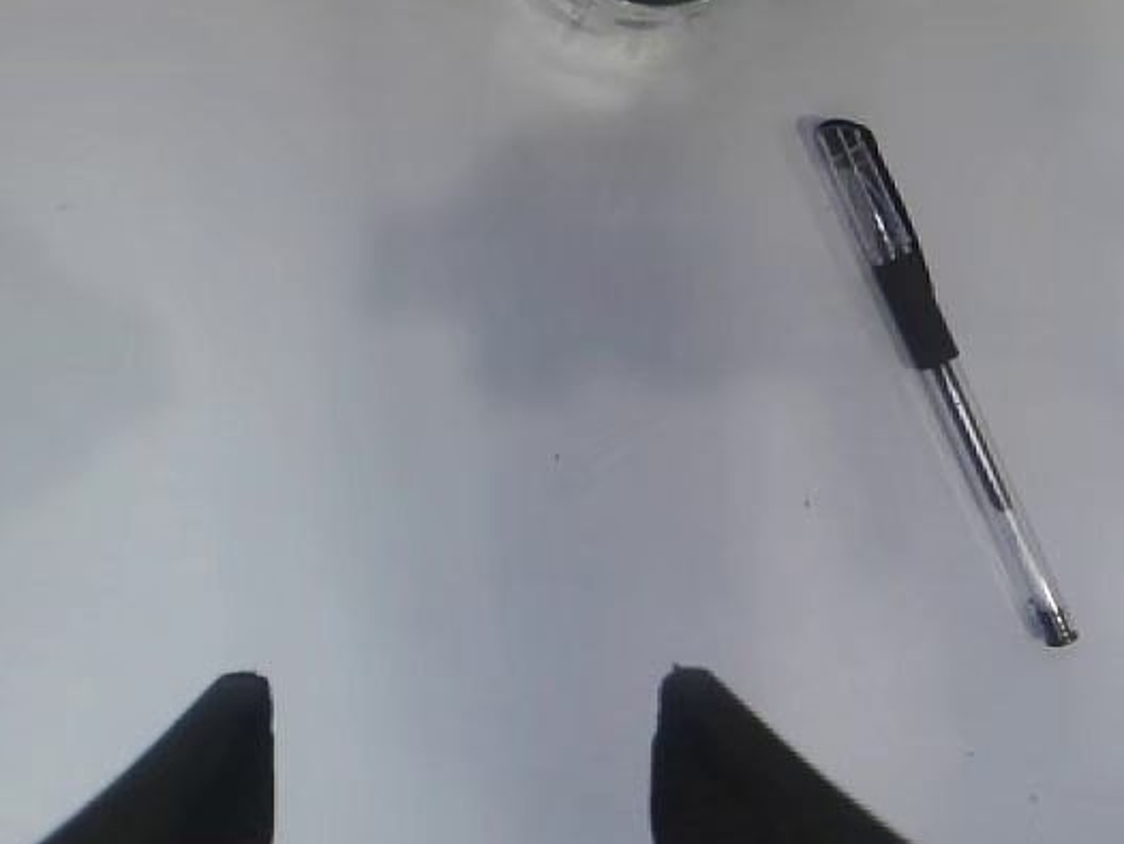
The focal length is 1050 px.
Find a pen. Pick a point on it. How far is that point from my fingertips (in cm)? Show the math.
Where the fingertips would meet: at (463, 748), depth ≈ 12.0 cm
Pen: at (868, 196), depth ≈ 26.9 cm
Forward = object depth - fingertip depth = 26.9 - 12.0 = 14.9 cm
Right of the fingertips ≈ 10.5 cm
Down from the fingertips ≈ -10.1 cm
Total distance = sqrt(forward^2 + right^2 + down^2) = sqrt(14.9^2 + 10.5^2 + (-10.1)^2) = 20.8 cm
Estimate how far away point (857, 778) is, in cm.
28.2
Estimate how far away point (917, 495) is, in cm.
28.0
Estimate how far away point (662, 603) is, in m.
0.273
